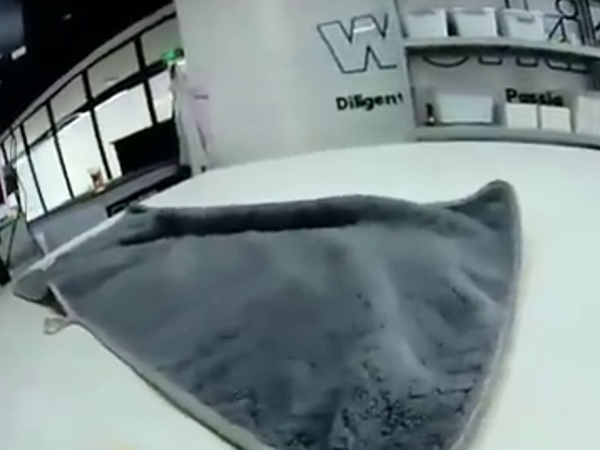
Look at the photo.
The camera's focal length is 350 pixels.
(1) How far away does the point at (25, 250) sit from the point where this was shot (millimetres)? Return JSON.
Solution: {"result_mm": 2300}
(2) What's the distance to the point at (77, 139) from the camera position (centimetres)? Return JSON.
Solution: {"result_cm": 427.9}
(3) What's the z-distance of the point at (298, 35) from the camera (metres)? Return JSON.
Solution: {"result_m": 2.550}
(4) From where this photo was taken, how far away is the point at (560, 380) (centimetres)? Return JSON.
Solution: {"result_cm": 12.6}
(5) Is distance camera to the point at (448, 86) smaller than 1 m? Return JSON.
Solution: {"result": false}
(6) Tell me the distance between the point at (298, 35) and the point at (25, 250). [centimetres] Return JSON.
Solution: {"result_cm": 277.4}
